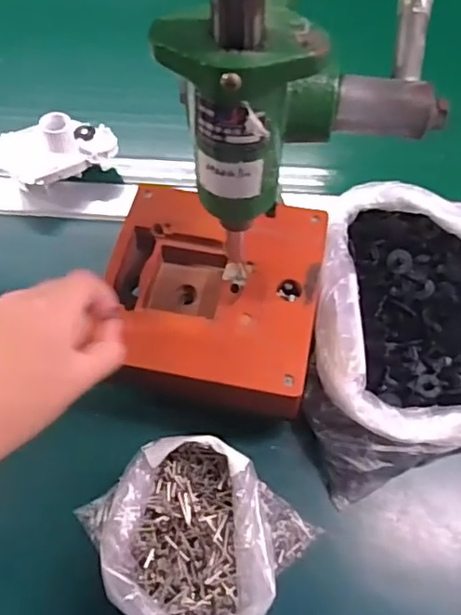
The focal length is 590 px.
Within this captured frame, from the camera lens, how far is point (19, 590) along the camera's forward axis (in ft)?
1.323

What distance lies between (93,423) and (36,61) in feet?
3.040

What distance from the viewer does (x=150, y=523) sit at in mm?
358

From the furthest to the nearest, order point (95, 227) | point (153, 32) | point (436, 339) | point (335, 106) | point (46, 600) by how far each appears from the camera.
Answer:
point (95, 227) > point (436, 339) > point (46, 600) > point (335, 106) > point (153, 32)

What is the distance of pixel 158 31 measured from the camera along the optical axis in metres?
0.244

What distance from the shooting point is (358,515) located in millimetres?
446

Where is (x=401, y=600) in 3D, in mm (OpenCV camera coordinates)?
(120, 204, 416)

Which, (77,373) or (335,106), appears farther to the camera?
(77,373)

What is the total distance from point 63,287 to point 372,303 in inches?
9.66

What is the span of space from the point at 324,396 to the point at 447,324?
4.95 inches

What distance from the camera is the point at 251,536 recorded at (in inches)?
13.49

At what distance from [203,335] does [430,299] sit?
19.1cm

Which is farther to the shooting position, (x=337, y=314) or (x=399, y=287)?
(x=399, y=287)

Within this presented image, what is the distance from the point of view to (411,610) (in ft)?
1.347

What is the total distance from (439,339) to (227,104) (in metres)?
0.285

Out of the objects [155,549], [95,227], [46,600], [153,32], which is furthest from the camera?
[95,227]

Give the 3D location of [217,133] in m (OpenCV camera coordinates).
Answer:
(-0.006, -0.078, 0.262)

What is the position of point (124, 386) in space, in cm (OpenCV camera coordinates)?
(-7.9, 5.9, 43.7)

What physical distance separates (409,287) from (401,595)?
22.2 cm

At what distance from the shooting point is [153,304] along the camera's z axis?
0.440 meters

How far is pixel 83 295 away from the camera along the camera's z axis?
326 millimetres

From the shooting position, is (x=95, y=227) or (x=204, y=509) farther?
(x=95, y=227)

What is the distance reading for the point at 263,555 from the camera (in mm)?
338
